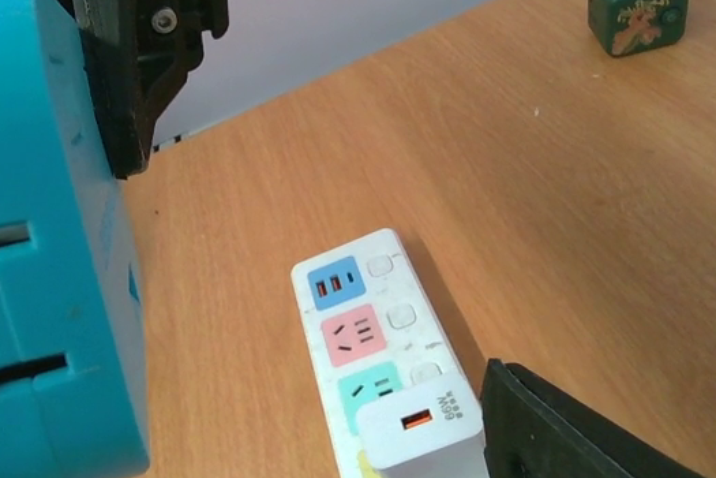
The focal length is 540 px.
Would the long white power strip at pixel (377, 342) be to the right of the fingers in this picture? Yes
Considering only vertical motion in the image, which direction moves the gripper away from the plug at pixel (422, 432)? Up
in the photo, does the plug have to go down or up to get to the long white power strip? Up
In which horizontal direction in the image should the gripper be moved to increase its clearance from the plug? Left
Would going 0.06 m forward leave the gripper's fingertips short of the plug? Yes
